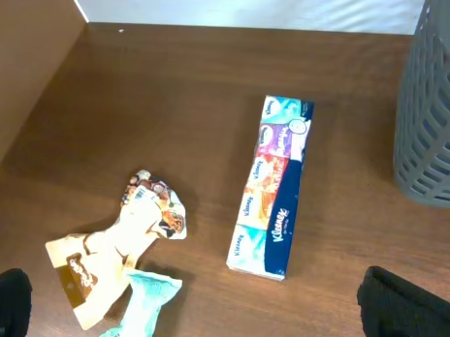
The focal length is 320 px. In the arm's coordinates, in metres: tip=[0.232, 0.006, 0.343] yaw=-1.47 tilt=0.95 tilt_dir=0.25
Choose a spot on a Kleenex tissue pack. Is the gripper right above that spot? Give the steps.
Kleenex tissue pack: at (259, 252)
Where the gripper would land: (257, 326)
Gap right in the image ~ 0.009 m
Gap up in the image ~ 0.082 m
Image right, in the arm's axes = (cos(yaw), sin(yaw)) = (cos(-1.47), sin(-1.47)) = (0.101, -0.995)
Image up, in the arm's axes = (-sin(yaw), cos(yaw)) = (0.995, 0.101)
Move = gap right * image right + gap up * image up = 0.009 * (0.101, -0.995) + 0.082 * (0.995, 0.101) = (0.082, -0.001) m
Target = tip + move = (0.232, 0.006) + (0.082, -0.001) = (0.314, 0.005) m
Distance to move = sqrt(0.082**2 + (-0.001)**2) = 0.082 m
Lined up (within 0.02 m)? 0.082 >= 0.02, so no
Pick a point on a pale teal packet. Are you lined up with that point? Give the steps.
Pale teal packet: at (155, 287)
Where the gripper would land: (257, 326)
Gap right in the image ~ -0.134 m
Gap up in the image ~ 0.047 m
Image right, in the arm's axes = (cos(yaw), sin(yaw)) = (cos(-1.47), sin(-1.47)) = (0.101, -0.995)
Image up, in the arm's axes = (-sin(yaw), cos(yaw)) = (0.995, 0.101)
Move = gap right * image right + gap up * image up = -0.134 * (0.101, -0.995) + 0.047 * (0.995, 0.101) = (0.033, 0.138) m
Target = tip + move = (0.232, 0.006) + (0.033, 0.138) = (0.265, 0.144) m
Distance to move = sqrt(0.033**2 + 0.138**2) = 0.142 m
Lined up (within 0.02 m)? 0.142 >= 0.02, so no
